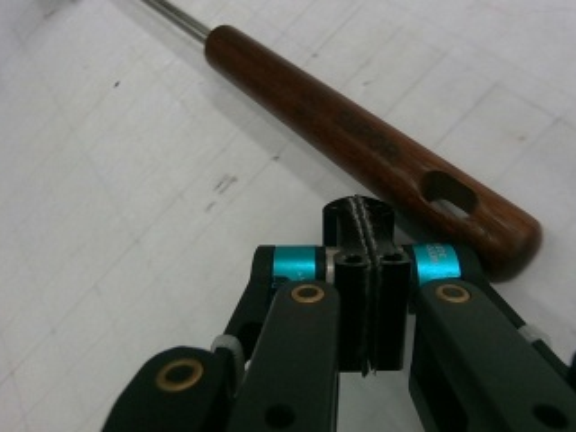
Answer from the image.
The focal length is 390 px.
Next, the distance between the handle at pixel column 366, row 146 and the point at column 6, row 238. 6.9 inches
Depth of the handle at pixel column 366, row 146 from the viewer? 4.2 inches
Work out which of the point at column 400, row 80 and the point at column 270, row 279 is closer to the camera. the point at column 270, row 279
